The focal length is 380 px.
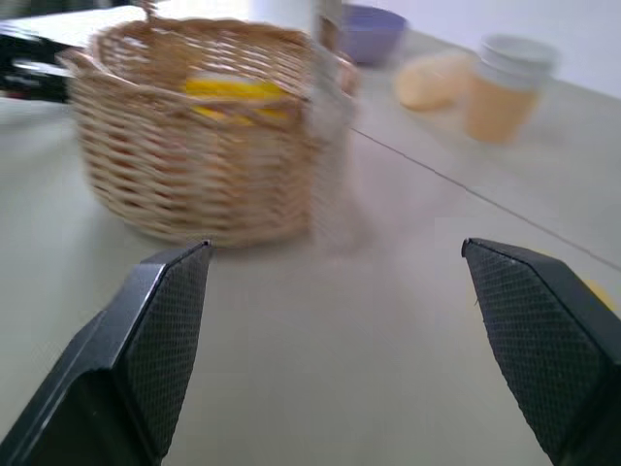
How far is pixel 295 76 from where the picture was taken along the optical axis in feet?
1.130

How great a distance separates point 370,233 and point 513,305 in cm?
20.0

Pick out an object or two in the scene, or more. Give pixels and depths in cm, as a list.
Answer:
- basket (194, 137): 19.8 cm

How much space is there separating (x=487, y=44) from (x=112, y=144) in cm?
36.3

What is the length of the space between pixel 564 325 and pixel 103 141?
0.759ft

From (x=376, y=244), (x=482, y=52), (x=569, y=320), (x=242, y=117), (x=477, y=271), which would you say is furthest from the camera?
(x=482, y=52)

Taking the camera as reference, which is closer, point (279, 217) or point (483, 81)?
point (279, 217)

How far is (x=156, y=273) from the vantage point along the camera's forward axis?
0.073 m

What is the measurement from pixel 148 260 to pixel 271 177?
0.144 m

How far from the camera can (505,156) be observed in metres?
0.395

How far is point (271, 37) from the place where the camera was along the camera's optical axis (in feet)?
1.083

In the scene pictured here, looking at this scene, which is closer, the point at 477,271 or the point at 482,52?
the point at 477,271

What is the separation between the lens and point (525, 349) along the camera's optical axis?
0.244ft

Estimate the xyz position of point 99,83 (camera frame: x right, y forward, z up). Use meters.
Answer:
(-0.106, 0.196, 0.077)

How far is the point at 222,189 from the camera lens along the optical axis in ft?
0.710

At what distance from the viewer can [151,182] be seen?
0.713 ft

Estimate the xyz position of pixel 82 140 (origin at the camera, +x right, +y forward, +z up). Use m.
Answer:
(-0.136, 0.232, 0.056)

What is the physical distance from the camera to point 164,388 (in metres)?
0.069
